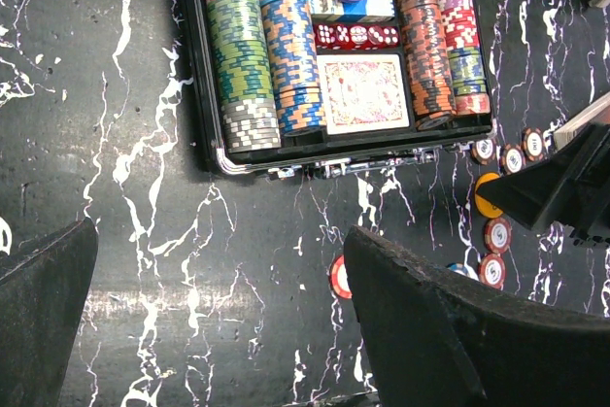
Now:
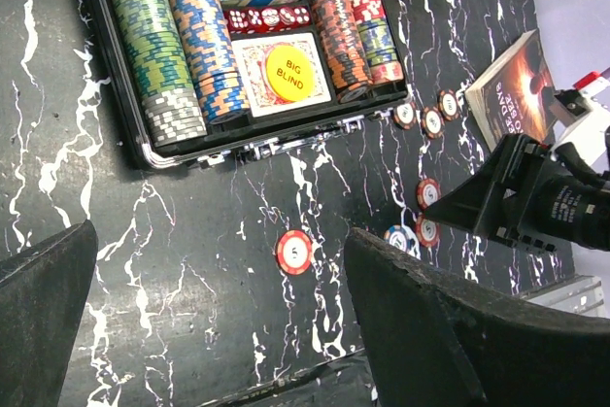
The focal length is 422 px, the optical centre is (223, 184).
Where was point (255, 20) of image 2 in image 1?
[343, 37]
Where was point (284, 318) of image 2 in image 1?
[329, 340]
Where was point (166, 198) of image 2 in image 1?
[230, 203]
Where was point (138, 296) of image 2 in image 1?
[190, 296]
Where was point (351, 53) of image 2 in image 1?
[437, 81]
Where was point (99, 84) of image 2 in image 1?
[182, 83]
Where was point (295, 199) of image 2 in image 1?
[357, 222]
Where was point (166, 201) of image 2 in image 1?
[230, 206]
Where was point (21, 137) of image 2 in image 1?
[103, 126]
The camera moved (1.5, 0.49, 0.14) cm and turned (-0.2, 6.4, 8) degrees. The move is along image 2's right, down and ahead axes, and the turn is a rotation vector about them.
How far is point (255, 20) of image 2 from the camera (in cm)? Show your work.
Same point in image 1: (343, 37)
Lens distortion: small
Without the rotation = (343, 37) rotated by (0.2, -6.4, -8) degrees = (273, 27)
Disparity in x = 273 - 255 = 18 px
Pixels from centre = 273 - 223 = 50 px
Depth = (focal length * move right - pixels from centre * move ahead) / disparity = (422 * 1.5 - 50 * 0.14) / 18 = (633 - 7) / 18 = 626 / 18 = 34.8 cm
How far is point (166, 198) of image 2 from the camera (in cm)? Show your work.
Same point in image 1: (230, 203)
Lens distortion: small
Without the rotation = (230, 203) rotated by (0.2, -6.4, -8) degrees = (185, 204)
Disparity in x = 185 - 166 = 19 px
Pixels from centre = 185 - 223 = -38 px
Depth = (focal length * move right - pixels from centre * move ahead) / disparity = (422 * 1.5 - (-38) * 0.14) / 19 = (633 - (-5.32)) / 19 = 638.32 / 19 = 33.6 cm
